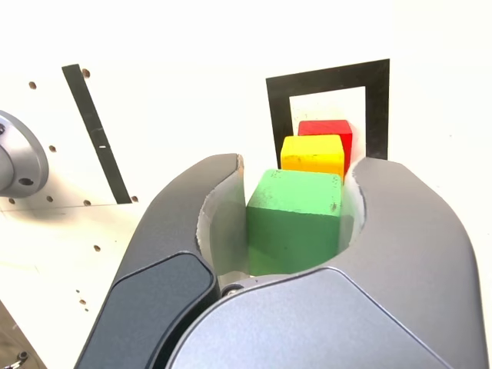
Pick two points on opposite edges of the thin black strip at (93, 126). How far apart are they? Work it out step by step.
Actual span ≈ 14.9 cm
Edges: (69, 65), (124, 203)
Span in the image = √((124 - 69)² + (203 - 65)²) = 149 px
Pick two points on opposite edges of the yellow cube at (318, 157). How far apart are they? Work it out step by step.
Actual span ≈ 4.0 cm
Edges: (280, 157), (344, 157)
Span in the image = 344 - 280 = 64 px
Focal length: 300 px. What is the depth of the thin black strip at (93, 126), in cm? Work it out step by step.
Distance from the camera = focal length · actual span / span in the image = 300 · 14.9 / 149 = 30.0 cm
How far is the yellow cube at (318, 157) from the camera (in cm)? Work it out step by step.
Distance from the camera = focal length · actual span / span in the image = 300 · 4.0 / 64 = 18.8 cm
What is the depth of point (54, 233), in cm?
38.5
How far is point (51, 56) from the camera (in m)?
0.280
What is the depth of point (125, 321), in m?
0.061
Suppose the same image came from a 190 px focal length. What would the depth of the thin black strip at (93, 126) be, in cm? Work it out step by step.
Distance from the camera = focal length · actual span / span in the image = 190 · 14.9 / 149 = 19.0 cm
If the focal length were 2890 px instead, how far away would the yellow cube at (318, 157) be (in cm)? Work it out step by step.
Distance from the camera = focal length · actual span / span in the image = 2890 · 4.0 / 64 = 180.6 cm
